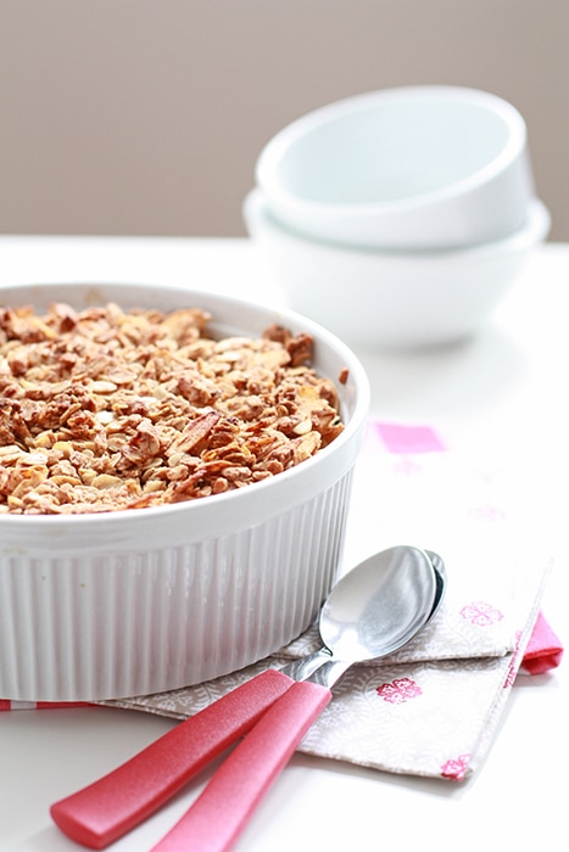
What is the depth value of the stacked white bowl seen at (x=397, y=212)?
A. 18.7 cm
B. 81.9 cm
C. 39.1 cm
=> B. 81.9 cm
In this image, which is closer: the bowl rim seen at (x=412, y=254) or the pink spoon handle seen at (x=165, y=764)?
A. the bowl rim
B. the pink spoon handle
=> B. the pink spoon handle
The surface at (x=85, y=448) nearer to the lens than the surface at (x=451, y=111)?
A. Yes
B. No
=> A. Yes
